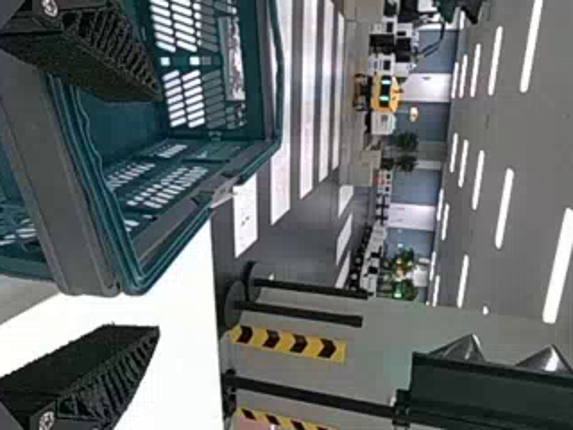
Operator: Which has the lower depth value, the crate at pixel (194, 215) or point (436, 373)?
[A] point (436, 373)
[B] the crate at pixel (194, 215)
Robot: [B] the crate at pixel (194, 215)
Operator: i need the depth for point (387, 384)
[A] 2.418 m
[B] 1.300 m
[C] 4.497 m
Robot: [A] 2.418 m
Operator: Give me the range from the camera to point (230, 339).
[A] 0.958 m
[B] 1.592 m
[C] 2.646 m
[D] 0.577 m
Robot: [C] 2.646 m
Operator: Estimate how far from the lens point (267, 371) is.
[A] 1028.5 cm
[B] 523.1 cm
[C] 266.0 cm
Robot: [C] 266.0 cm
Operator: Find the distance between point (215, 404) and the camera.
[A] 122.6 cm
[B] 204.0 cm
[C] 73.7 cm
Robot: [C] 73.7 cm
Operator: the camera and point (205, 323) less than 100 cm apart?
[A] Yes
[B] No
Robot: [A] Yes
